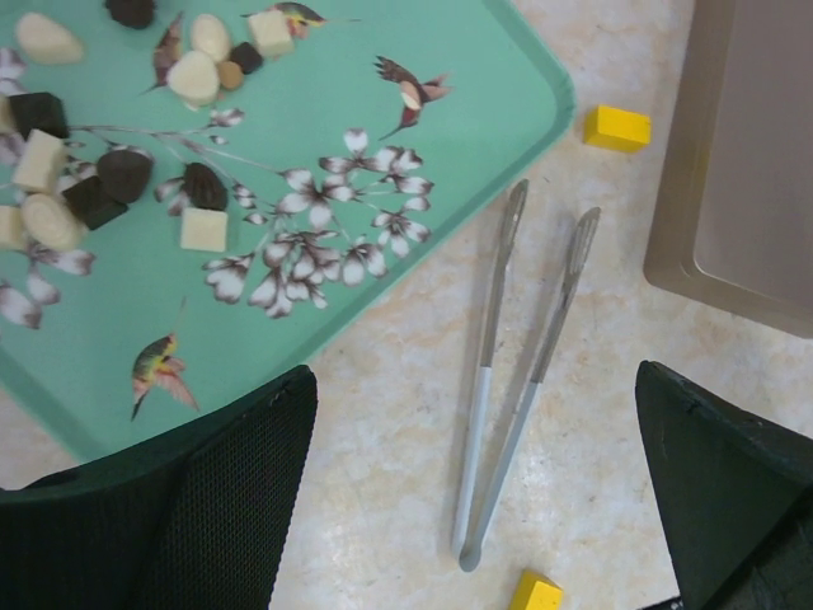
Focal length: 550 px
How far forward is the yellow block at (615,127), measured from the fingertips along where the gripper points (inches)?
12.8
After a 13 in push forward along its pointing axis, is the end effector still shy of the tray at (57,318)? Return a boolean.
false
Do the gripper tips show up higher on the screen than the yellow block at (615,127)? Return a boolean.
false
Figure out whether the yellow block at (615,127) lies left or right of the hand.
right
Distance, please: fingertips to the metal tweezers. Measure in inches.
11.9
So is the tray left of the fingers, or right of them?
left
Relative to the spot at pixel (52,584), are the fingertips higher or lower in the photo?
higher
